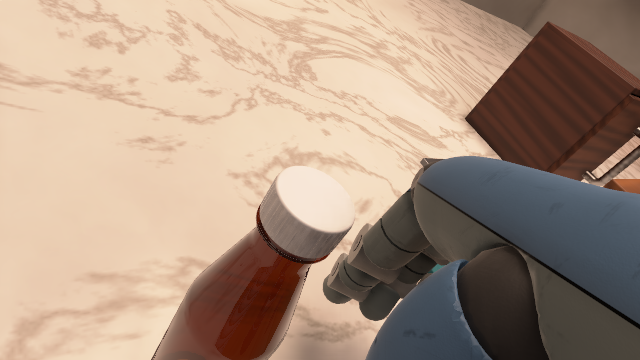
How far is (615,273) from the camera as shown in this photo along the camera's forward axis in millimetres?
82

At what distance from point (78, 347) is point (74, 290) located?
38mm

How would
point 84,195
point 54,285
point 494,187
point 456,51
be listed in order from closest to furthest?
point 494,187, point 54,285, point 84,195, point 456,51

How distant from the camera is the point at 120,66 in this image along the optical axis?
45.9 cm

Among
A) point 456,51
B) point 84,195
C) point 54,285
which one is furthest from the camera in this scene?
point 456,51

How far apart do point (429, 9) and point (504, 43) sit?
440 millimetres

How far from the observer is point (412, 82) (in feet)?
2.852

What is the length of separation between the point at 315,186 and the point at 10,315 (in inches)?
8.23

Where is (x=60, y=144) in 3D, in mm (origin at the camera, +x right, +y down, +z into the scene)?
(-210, -29, 351)

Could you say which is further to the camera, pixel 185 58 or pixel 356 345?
pixel 185 58

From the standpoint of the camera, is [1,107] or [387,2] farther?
[387,2]

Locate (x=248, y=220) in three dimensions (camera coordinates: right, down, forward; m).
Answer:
(-0.064, 0.037, 0.390)

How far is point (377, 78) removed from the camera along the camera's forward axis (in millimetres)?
792

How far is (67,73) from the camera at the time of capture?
41.3cm

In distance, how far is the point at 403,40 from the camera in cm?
105.6

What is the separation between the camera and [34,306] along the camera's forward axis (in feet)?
0.848

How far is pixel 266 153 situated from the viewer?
0.473 meters

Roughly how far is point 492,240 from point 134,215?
0.289 meters

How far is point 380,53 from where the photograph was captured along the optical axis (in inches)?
35.51

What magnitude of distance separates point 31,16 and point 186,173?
245 mm

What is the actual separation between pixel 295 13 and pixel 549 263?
31.93 inches

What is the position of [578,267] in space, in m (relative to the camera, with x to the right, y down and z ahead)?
(0.053, 0.018, 0.089)
